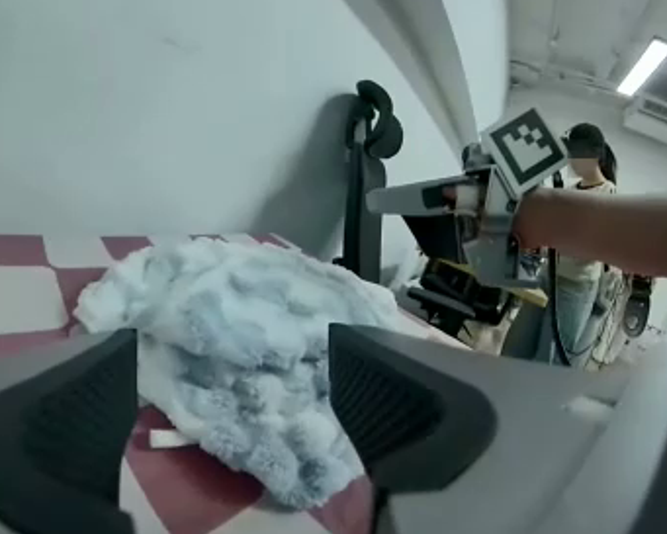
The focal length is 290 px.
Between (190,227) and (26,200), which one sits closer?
(26,200)

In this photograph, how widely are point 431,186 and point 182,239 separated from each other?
0.366 metres

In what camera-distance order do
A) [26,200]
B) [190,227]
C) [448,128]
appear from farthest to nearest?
[448,128]
[190,227]
[26,200]

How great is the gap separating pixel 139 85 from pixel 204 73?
0.113 meters

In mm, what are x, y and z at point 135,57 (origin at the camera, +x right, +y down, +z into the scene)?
(-244, -266, 255)

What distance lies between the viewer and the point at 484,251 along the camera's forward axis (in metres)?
0.292

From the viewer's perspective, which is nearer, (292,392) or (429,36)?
(292,392)

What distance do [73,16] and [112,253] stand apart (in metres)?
0.298

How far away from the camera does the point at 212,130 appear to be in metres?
0.419

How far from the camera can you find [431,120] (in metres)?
1.440

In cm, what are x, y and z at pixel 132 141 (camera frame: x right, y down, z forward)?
(-27.2, -16.4, 31.3)

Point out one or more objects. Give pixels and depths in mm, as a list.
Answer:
- towel (220, 292): 185 mm

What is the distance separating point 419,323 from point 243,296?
0.352m

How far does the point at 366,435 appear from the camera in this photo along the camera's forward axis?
0.086 metres

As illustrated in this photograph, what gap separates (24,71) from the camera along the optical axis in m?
0.153

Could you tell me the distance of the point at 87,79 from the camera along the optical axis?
0.717 feet

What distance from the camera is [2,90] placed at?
14.4 cm

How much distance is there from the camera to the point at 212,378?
0.551 ft
